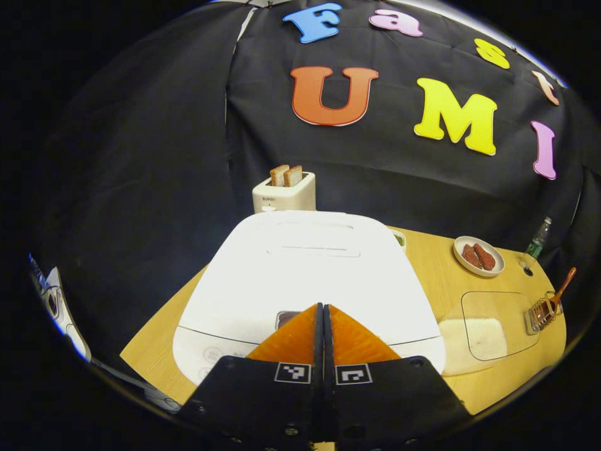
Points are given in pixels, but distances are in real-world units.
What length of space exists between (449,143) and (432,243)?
0.39 m

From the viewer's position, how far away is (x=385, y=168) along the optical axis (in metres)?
0.60

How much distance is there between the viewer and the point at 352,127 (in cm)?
57.8

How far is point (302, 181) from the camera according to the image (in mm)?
522

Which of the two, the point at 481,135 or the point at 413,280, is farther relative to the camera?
the point at 481,135

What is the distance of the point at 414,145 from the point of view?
0.53 meters

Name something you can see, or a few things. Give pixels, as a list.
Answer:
- closed rice cooker (307, 282)

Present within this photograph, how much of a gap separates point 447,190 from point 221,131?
0.88 meters

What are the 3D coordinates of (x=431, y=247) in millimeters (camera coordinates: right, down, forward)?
(379, 74, 491)

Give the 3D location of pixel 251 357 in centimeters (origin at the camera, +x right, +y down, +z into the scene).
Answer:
(-2.9, 7.7, 8.0)

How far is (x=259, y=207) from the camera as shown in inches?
18.39

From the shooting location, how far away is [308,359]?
0.08m

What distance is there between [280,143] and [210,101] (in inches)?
14.17

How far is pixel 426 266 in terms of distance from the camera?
417mm

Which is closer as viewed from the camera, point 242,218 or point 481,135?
point 481,135

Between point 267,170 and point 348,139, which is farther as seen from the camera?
point 267,170

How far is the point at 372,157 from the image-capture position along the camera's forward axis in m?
0.60

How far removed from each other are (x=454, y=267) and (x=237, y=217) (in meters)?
0.85
